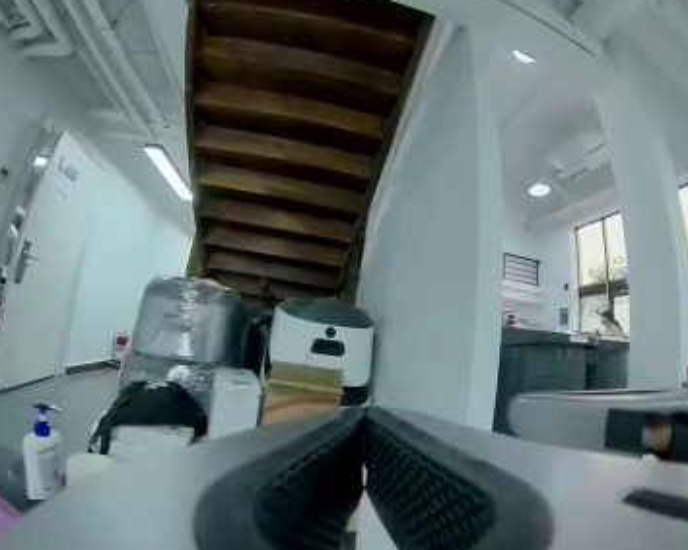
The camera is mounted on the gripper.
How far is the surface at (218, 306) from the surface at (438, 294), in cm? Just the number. 110
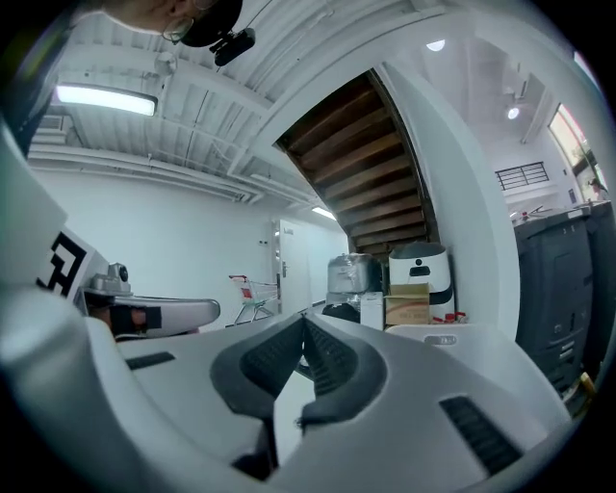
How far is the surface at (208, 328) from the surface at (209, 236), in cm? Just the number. 141
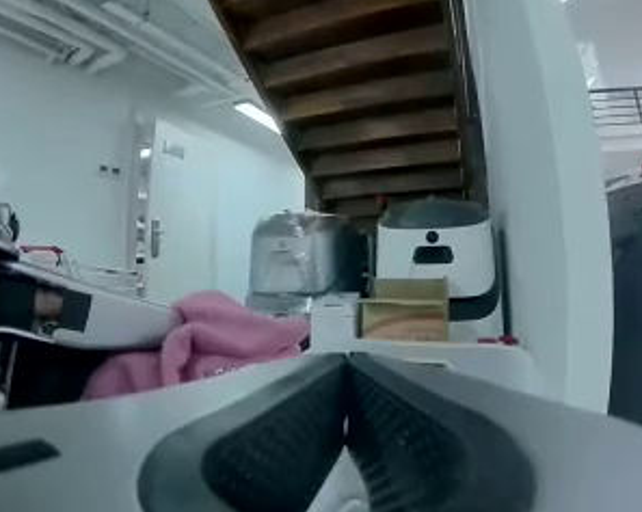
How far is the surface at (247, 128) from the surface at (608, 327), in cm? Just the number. 406
